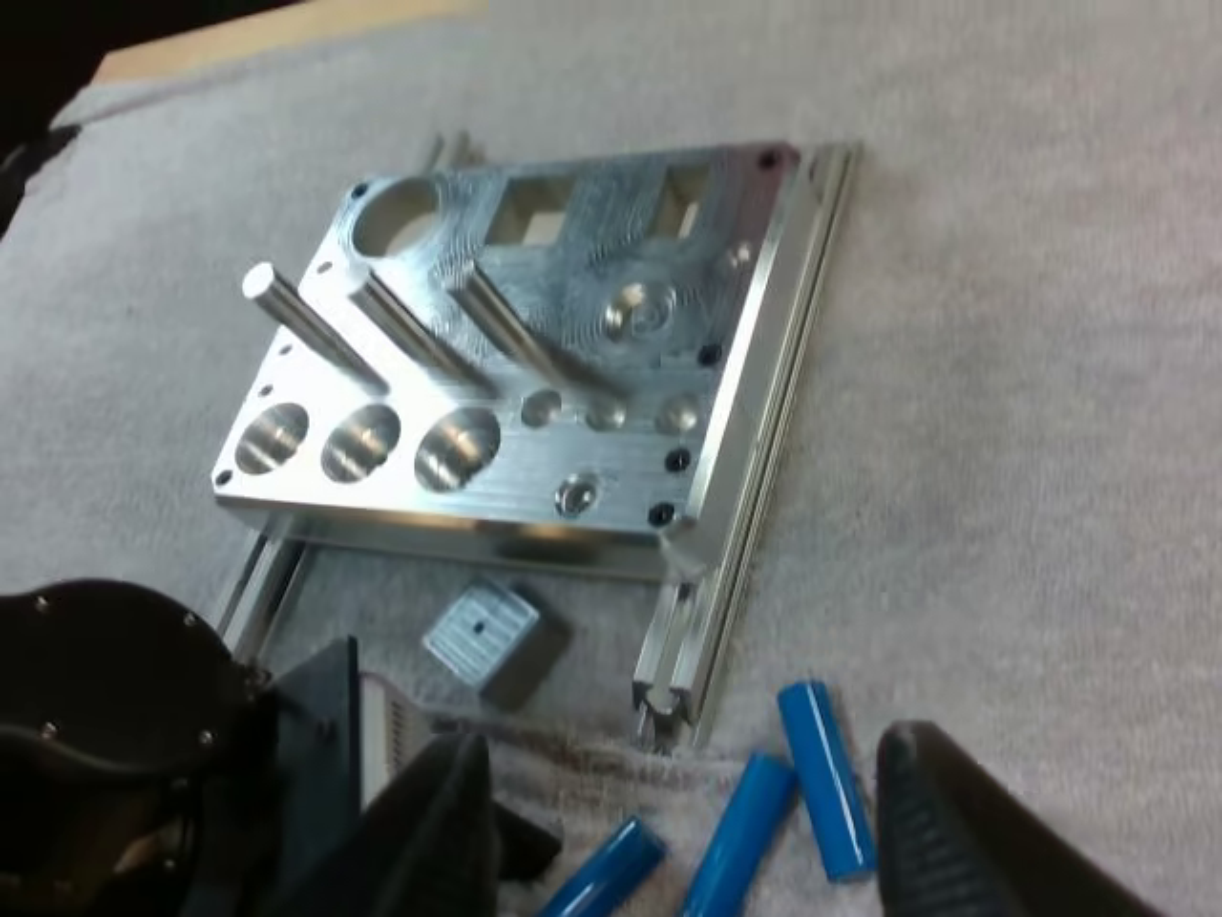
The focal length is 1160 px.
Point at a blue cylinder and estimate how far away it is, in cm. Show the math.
Location: (816, 744)
Opposite edges: (802, 788), (852, 773)
Size in pixels = sqrt((852 - 802)^2 + (788 - 773)^2) = 52 px
Physical size: about 1.7 cm
Distance = focal length * physical size / size in pixels = 1160 * 1.7 / 52 = 37.9 cm
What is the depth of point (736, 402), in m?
0.436
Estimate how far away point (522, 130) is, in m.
0.656
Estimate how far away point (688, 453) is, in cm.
42.6
